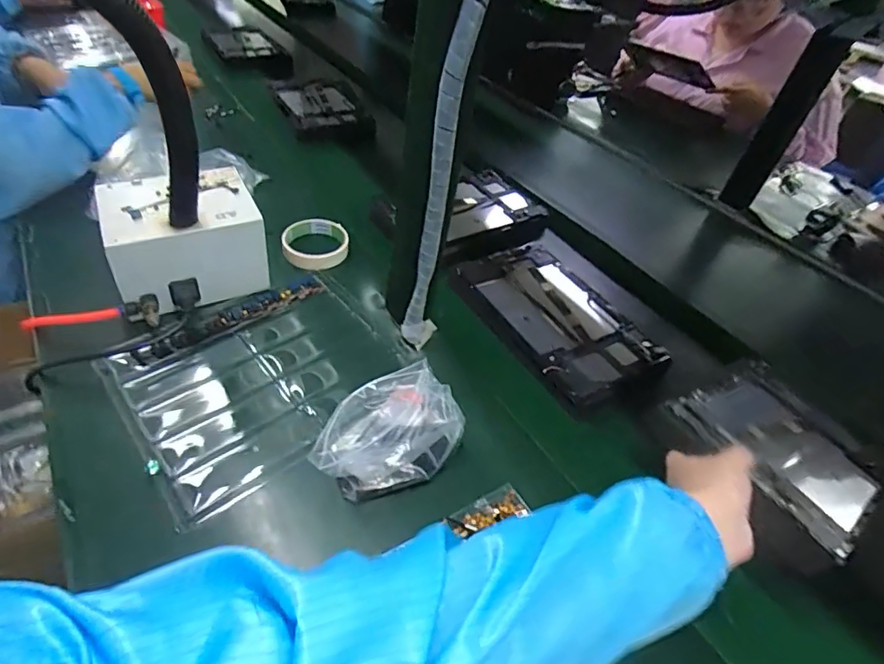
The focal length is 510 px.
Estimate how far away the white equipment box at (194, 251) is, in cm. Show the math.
Edges: (105, 254), (265, 227)
Physical size ≈ 19.1 cm
Size in pixels = √((265 − 105)² + (254 − 227)²) = 162 px
Distance = focal length × physical size / size in pixels = 510 × 19.1 / 162 = 60.1 cm
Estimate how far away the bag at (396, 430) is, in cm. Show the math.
Edges: (337, 484), (449, 386)
Physical size ≈ 13.4 cm
Size in pixels = √((449 − 337)² + (484 − 386)²) = 149 px
Distance = focal length × physical size / size in pixels = 510 × 13.4 / 149 = 45.9 cm
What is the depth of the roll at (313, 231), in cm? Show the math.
Edges: (281, 244), (349, 244)
Physical size ≈ 9.3 cm
Size in pixels = 349 − 281 = 68 px
Distance = focal length × physical size / size in pixels = 510 × 9.3 / 68 = 69.8 cm
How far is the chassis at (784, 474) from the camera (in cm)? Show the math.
Edges: (669, 401), (847, 559)
Physical size ≈ 22.1 cm
Size in pixels = √((847 − 669)² + (559 − 401)²) = 238 px
Distance = focal length × physical size / size in pixels = 510 × 22.1 / 238 = 47.4 cm
